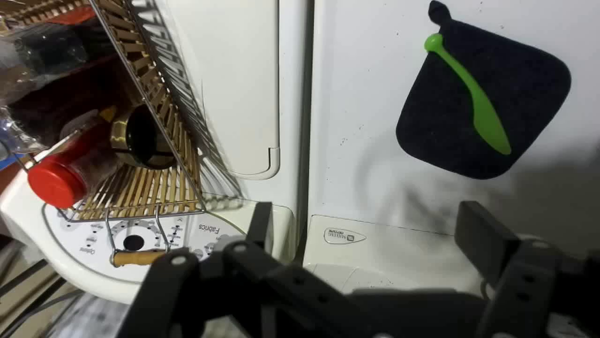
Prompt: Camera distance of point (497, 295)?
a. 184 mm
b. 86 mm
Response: b

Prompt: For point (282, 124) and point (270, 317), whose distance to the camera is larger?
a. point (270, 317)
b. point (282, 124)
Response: b

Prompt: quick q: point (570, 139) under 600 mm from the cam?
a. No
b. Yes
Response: b

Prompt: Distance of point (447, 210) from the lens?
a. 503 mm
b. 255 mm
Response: a

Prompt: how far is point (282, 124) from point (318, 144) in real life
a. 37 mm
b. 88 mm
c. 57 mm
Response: c

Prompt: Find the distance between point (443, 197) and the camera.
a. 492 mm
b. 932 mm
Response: a

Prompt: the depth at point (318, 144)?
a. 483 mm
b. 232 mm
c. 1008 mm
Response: a

